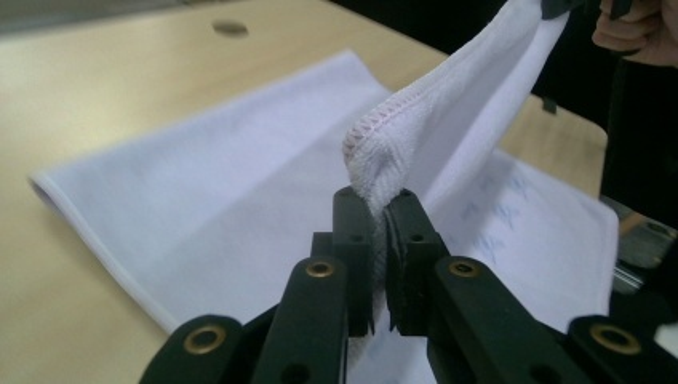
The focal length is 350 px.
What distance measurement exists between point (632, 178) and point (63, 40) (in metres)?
1.615

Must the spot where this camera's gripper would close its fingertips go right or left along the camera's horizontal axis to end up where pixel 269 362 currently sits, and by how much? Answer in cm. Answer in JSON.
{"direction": "left", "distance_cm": 2.0}

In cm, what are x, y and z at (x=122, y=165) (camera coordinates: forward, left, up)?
(27.9, 17.6, 2.2)

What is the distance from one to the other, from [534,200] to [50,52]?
0.539 m

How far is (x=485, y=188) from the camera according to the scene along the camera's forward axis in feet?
1.181

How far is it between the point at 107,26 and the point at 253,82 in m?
0.206

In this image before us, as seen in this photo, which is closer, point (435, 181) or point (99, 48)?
point (435, 181)

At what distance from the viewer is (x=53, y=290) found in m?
0.204

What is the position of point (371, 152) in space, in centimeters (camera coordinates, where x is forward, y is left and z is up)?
(10.9, -1.0, 1.2)

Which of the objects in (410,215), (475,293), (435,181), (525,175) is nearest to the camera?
(475,293)

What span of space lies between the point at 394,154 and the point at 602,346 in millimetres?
74

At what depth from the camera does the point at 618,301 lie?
0.352m

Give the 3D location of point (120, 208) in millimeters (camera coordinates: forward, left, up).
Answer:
(252, 159, -12)

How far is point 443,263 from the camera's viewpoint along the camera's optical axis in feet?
0.243

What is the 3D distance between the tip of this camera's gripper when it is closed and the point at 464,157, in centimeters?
8.5

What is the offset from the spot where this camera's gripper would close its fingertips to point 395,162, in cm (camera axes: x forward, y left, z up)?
(0.1, -0.9, 1.7)

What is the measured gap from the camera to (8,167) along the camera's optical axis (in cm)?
25.7

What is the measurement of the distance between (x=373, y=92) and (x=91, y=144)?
31.0 centimetres

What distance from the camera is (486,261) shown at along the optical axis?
29.1 cm

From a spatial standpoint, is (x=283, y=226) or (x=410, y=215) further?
(x=283, y=226)

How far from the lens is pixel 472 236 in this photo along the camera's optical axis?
1.014 ft

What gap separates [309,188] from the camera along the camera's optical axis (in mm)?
306

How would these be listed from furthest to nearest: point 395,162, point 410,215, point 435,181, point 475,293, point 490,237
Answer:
point 490,237 → point 435,181 → point 395,162 → point 410,215 → point 475,293

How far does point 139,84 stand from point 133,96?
0.079ft

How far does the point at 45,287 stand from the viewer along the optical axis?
205 mm

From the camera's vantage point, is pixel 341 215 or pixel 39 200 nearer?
pixel 341 215

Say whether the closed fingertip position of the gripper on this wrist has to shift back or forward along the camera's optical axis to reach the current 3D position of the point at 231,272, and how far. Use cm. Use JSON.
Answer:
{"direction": "forward", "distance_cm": 12.3}
